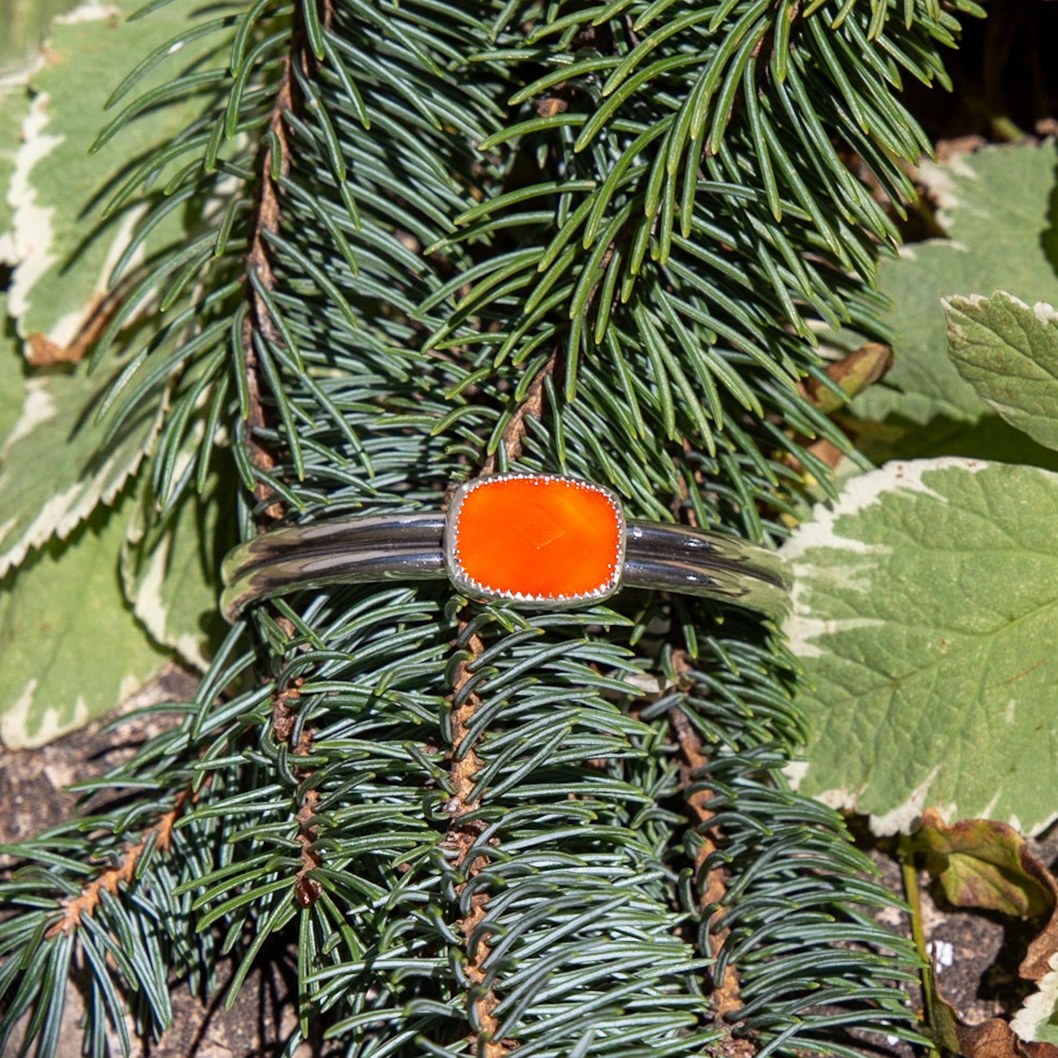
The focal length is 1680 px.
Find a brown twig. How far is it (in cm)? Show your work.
Position in the image: (707, 849)
Opposite edges: (678, 655), (729, 1014)
Apparent size = √((729 − 678)² + (1014 − 655)²) = 363 px
Physical size ≈ 4.3 cm
Depth = focal length × physical size / apparent size = 1680 × 4.3 / 363 = 19.9 cm
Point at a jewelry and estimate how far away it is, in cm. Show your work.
Position in the image: (513, 550)
Opposite edges: (234, 550), (780, 559)
Apparent size = √((780 − 234)² + (559 − 550)²) = 546 px
Physical size ≈ 6.0 cm
Depth = focal length × physical size / apparent size = 1680 × 6.0 / 546 = 18.5 cm
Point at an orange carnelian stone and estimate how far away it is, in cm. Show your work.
Position in the image: (538, 537)
Opposite edges: (455, 528), (620, 545)
Apparent size = √((620 − 455)² + (545 − 528)²) = 166 px
Physical size ≈ 1.8 cm
Depth = focal length × physical size / apparent size = 1680 × 1.8 / 166 = 18.2 cm
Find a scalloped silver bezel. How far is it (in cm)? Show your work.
Position in the image: (520, 597)
Opposite edges: (445, 542), (622, 555)
Apparent size = √((622 − 445)² + (555 − 542)²) = 177 px
Physical size ≈ 1.9 cm
Depth = focal length × physical size / apparent size = 1680 × 1.9 / 177 = 18.0 cm
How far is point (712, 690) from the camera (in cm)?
20.2
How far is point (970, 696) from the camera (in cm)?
20.6
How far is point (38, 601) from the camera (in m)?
0.248
